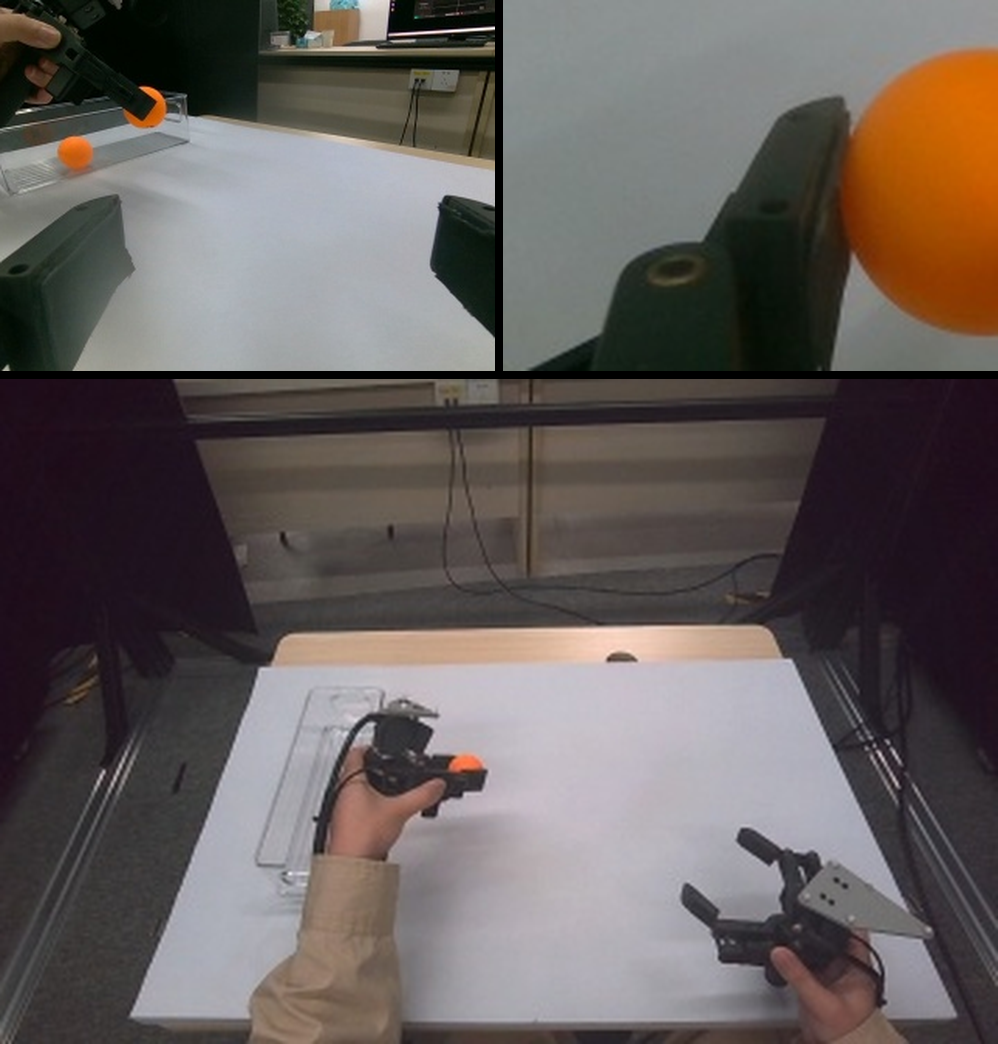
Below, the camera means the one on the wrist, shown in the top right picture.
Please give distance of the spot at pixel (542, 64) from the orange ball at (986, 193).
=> Around 15.6 centimetres, point to point.
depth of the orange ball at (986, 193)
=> That's 6.9 centimetres.
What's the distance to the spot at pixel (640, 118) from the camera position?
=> 19.5 centimetres from the camera.
